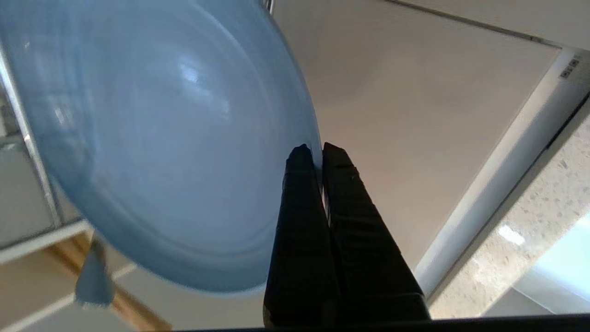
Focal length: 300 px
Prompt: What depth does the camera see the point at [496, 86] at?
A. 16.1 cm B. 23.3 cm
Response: B

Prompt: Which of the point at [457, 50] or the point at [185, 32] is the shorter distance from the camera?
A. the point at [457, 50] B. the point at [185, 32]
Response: B

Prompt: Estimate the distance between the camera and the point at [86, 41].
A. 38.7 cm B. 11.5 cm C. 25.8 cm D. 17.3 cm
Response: D

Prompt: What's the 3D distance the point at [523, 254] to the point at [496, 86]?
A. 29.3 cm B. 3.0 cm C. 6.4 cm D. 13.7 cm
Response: D

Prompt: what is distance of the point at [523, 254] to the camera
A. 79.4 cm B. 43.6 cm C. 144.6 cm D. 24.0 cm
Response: D

